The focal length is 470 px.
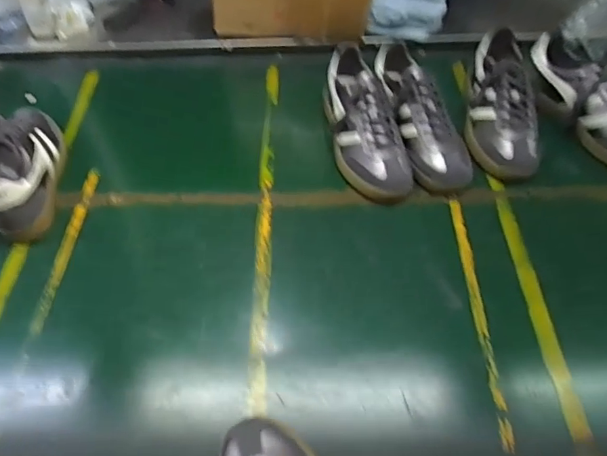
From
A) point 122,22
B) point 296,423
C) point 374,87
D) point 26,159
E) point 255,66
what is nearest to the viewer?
point 296,423

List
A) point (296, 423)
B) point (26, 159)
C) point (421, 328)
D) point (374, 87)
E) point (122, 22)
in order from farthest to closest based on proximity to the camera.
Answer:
point (122, 22) → point (374, 87) → point (26, 159) → point (421, 328) → point (296, 423)

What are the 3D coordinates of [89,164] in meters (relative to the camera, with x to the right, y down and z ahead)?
(-0.378, -0.111, 0.820)

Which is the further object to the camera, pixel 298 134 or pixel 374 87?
pixel 298 134

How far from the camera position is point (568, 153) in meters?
0.852

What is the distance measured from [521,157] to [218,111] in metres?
0.513

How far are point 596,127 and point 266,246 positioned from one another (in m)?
0.560

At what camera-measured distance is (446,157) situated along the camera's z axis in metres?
0.726

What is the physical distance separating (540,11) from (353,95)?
0.509 m

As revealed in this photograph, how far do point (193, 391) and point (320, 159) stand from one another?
60.8 centimetres

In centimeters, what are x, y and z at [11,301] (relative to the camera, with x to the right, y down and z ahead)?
(-39.2, 9.8, 60.5)

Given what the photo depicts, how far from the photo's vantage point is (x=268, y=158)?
791 millimetres

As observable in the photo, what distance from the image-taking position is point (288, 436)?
442mm

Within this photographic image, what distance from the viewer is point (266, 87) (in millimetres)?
900

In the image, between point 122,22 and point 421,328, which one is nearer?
point 421,328

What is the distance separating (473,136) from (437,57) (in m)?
0.262

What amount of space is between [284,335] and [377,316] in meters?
0.123

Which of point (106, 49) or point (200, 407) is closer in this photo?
point (200, 407)

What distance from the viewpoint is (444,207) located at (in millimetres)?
730

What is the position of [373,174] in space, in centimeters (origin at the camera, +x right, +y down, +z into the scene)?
(10.3, -7.8, 72.3)

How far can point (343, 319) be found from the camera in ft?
1.984

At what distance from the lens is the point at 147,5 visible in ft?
3.518

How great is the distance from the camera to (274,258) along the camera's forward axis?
65.6 centimetres
